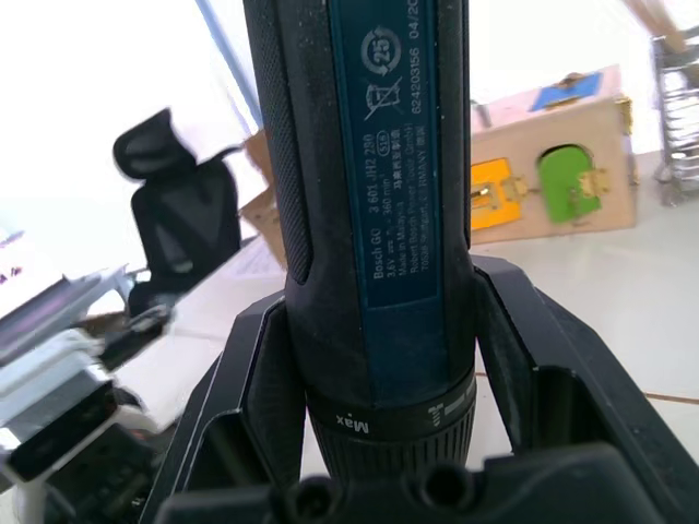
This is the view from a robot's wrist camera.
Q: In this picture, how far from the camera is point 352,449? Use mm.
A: It's roughly 84mm from the lens.
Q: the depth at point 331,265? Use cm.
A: Depth: 6.9cm.
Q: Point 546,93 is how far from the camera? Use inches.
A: Depth: 16.3in.
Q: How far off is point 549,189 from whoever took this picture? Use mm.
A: I'd estimate 386mm.
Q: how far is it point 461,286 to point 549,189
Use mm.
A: 356mm or so.
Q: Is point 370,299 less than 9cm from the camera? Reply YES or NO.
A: YES
